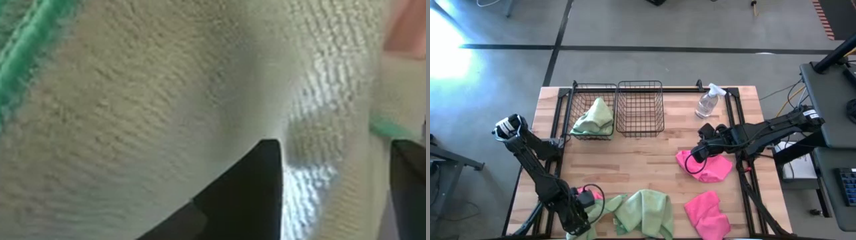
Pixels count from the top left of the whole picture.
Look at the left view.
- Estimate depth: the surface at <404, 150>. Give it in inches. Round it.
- 4 inches
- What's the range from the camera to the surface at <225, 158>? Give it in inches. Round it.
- 5 inches
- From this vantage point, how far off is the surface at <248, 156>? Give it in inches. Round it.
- 4 inches
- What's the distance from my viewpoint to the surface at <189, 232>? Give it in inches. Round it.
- 3 inches
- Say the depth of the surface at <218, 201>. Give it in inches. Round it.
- 3 inches
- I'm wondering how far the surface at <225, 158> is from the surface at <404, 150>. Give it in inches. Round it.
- 2 inches
